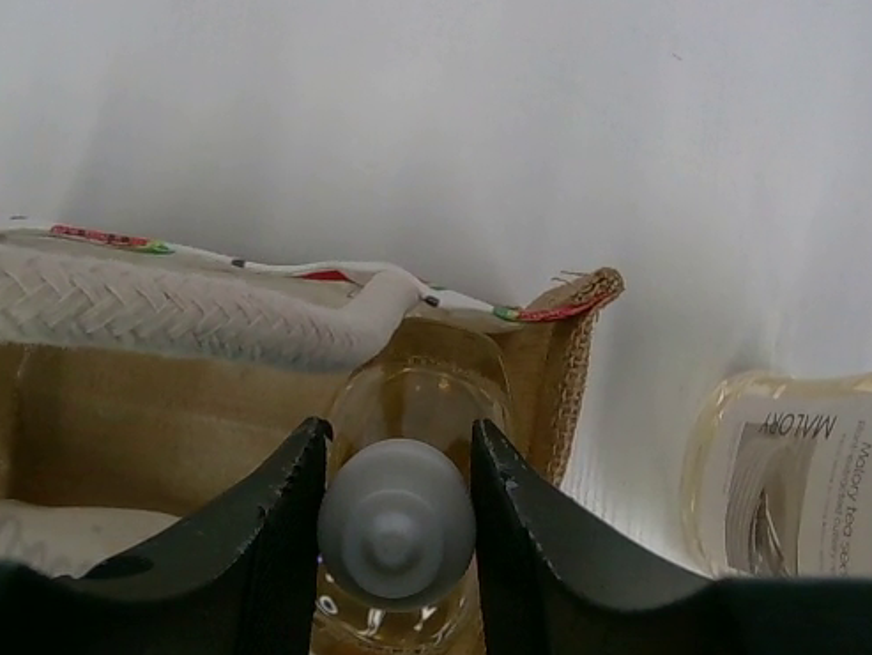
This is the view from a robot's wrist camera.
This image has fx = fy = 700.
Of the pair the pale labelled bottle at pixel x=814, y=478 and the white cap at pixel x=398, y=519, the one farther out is the pale labelled bottle.
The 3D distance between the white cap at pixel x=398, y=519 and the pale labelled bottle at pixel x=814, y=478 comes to 0.153 m.
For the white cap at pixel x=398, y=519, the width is 0.027 m.
